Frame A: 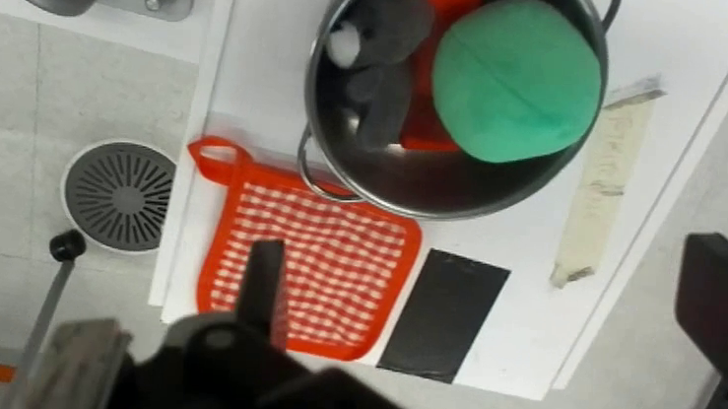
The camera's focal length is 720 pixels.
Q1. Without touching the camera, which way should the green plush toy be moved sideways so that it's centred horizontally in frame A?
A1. left

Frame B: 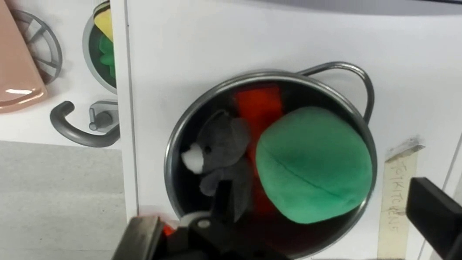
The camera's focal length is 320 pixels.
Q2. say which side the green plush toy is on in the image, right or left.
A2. right

